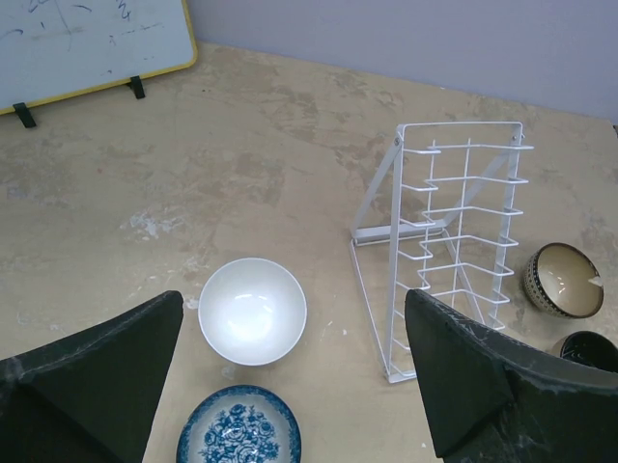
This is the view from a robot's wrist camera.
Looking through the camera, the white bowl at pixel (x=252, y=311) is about 442 mm away.
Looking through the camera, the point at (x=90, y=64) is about 503 mm away.
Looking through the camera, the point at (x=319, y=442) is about 431 mm away.
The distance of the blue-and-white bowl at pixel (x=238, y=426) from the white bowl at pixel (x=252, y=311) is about 125 mm.
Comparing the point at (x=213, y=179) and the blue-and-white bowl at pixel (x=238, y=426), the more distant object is the point at (x=213, y=179).
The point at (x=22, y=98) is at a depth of 479 mm.
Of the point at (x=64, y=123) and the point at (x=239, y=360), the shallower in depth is the point at (x=239, y=360).
